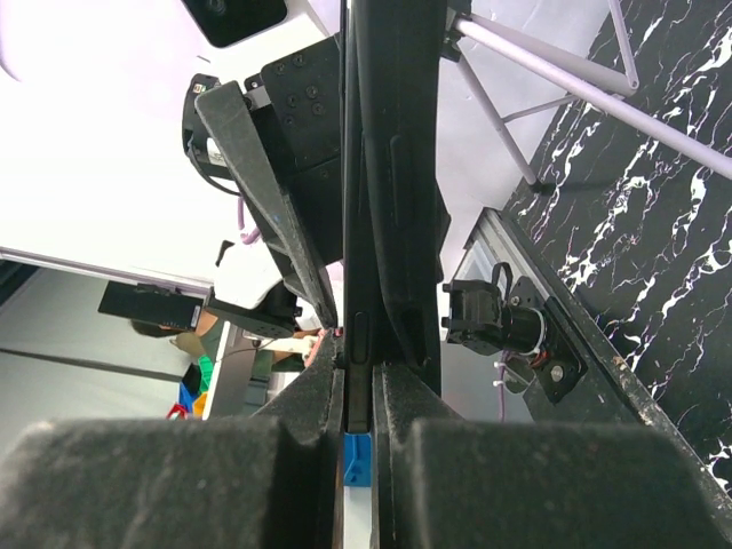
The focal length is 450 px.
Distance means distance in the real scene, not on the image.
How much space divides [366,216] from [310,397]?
45 millimetres

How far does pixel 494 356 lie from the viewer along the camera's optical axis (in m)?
0.713

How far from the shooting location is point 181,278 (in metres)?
0.852

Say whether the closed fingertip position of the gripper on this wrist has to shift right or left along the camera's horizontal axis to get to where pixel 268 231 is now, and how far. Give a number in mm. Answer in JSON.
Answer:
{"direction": "left", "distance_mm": 47}

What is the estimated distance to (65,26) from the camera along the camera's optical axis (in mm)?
455

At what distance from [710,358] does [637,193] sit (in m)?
0.204

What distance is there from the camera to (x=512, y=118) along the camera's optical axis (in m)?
0.575

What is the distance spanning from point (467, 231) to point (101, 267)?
69.2 cm

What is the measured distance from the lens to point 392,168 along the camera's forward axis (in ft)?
0.322

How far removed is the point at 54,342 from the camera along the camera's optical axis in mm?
3048

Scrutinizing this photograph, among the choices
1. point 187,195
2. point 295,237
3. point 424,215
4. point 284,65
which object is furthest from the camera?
point 187,195

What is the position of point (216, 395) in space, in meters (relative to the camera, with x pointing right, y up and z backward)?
(-0.341, -0.264, -1.017)

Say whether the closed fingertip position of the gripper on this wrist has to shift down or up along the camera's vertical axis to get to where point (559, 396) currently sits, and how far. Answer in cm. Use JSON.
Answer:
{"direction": "down", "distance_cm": 12.4}

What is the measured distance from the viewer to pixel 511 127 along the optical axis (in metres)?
0.728

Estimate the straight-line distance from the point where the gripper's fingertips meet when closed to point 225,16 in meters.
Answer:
0.157

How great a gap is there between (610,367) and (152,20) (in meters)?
0.610

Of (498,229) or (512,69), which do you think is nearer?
(512,69)

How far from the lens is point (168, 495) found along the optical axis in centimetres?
3.1

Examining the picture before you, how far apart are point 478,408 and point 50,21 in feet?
2.435

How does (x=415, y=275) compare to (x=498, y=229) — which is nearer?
(x=415, y=275)

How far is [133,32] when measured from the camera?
0.464 metres

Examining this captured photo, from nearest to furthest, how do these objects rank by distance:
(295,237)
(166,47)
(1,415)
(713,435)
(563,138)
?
(295,237), (713,435), (166,47), (563,138), (1,415)

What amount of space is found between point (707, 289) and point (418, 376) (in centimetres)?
41.2

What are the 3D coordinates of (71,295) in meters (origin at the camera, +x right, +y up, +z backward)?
(-2.211, -0.124, -3.325)

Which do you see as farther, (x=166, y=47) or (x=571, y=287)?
(x=571, y=287)

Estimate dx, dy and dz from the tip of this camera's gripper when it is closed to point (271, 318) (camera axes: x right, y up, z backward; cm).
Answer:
(-11.6, -2.9, -40.6)

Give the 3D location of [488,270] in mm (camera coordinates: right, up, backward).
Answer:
(216, 15, -792)
